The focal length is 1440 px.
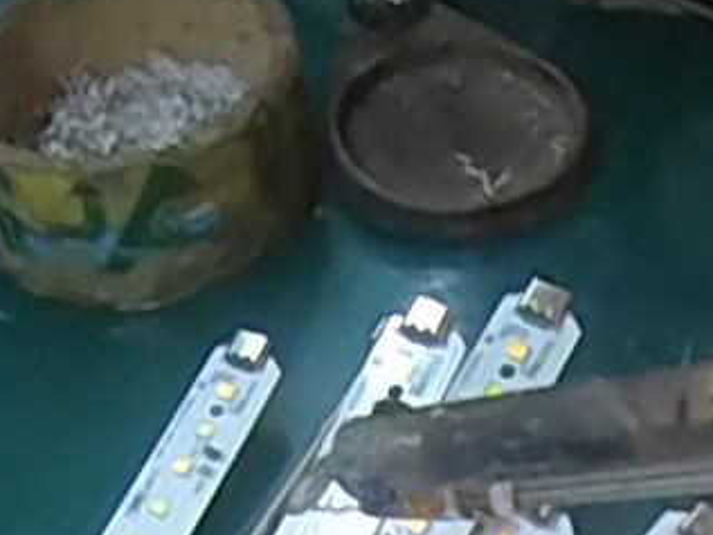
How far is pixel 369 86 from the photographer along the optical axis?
39.2 centimetres

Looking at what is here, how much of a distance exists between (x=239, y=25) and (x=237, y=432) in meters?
0.12

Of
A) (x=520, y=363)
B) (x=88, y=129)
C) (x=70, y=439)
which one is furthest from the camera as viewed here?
(x=88, y=129)

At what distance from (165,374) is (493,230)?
0.286 feet

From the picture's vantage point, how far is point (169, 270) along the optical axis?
35.2 cm

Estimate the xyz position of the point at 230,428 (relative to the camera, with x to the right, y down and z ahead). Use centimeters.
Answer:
(-2.7, 3.5, 31.0)

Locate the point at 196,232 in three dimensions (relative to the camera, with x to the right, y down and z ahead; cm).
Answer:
(-3.8, -0.8, 34.7)

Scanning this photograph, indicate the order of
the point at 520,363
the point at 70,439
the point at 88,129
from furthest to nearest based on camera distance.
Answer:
the point at 88,129 → the point at 70,439 → the point at 520,363

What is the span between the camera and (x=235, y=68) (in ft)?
1.30

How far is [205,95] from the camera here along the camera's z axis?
389 millimetres

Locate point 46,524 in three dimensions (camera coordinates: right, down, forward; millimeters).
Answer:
(-67, 56, 317)

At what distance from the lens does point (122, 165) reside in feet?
1.08

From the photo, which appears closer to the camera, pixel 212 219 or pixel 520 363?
pixel 520 363

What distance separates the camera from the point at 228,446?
30.8cm

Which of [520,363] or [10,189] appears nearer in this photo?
[520,363]

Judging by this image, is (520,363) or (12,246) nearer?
(520,363)

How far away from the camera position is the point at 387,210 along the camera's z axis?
36.1 cm

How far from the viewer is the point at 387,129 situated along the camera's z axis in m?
0.38

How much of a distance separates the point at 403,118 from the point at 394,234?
0.129 feet

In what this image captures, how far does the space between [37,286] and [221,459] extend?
83 millimetres

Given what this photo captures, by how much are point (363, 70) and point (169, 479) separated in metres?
0.14

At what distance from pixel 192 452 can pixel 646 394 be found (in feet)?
0.46

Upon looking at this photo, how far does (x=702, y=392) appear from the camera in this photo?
18.5cm
